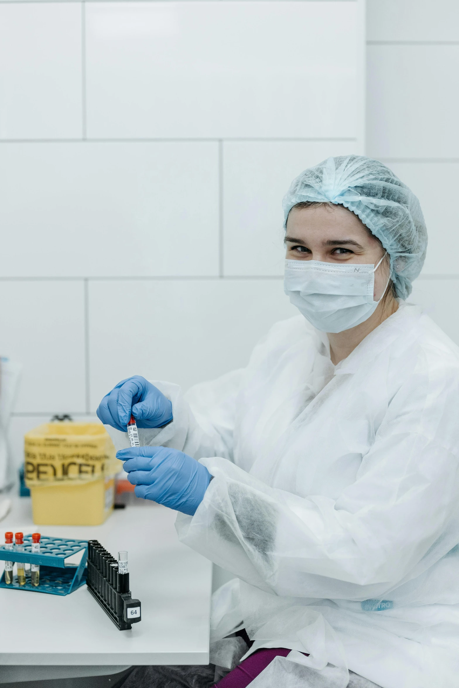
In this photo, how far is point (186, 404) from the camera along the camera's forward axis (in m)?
1.29

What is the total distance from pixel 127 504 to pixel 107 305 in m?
0.54

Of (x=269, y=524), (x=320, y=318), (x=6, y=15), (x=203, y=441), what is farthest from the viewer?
(x=6, y=15)

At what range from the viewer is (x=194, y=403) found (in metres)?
1.43

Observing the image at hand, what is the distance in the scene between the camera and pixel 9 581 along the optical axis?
1053mm

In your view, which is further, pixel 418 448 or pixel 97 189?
pixel 97 189

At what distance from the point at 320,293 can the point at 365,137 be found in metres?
0.94

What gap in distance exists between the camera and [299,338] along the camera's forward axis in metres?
1.34

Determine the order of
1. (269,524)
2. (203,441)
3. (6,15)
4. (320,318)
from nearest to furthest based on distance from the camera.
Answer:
(269,524) < (320,318) < (203,441) < (6,15)

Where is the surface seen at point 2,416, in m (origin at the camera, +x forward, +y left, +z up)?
(1.59, 0.61, -0.19)

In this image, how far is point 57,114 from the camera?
1606mm

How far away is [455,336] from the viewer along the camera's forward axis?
1838 mm

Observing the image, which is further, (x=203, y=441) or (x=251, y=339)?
(x=251, y=339)

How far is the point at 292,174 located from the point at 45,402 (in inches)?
36.8

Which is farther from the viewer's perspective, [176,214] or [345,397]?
[176,214]

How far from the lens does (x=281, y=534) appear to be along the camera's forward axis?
2.89 ft

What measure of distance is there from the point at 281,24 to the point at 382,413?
1.12 m

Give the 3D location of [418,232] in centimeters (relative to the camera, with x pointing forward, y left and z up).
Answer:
(109, -35, 20)

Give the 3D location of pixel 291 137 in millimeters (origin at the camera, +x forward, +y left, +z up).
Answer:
(1598, -167, 556)

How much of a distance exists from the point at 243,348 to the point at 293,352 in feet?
1.24

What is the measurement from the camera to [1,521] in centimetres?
140

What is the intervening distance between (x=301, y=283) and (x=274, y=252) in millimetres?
572

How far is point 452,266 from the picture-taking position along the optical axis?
5.96 feet
